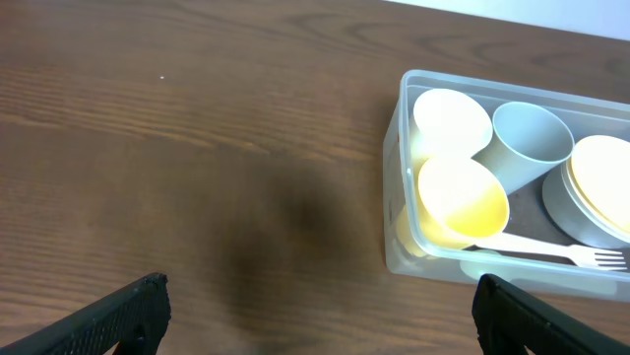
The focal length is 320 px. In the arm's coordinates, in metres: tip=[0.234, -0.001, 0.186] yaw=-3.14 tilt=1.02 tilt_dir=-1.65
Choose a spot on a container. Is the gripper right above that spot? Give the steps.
Container: pixel (396, 222)
Spot straight below the gripper: (282, 346)
Gap right in the image ≈ 0.090 m
Gap up in the image ≈ 0.094 m
Image right, in the arm's axes = (cos(yaw), sin(yaw)) = (cos(-3.14), sin(-3.14)) = (-1.000, -0.002)
Image up, in the arm's axes = (-sin(yaw), cos(yaw)) = (0.002, -1.000)
Move = gap right * image right + gap up * image up = 0.090 * (-1.000, -0.002) + 0.094 * (0.002, -1.000) = (-0.090, -0.094) m
Target = tip + move = (0.234, -0.001) + (-0.090, -0.094) = (0.144, -0.095) m
Length of the move = sqrt((-0.090)^2 + (-0.094)^2) = 0.130 m
Lined up (within 0.02 m)? 0.130 >= 0.02, so no
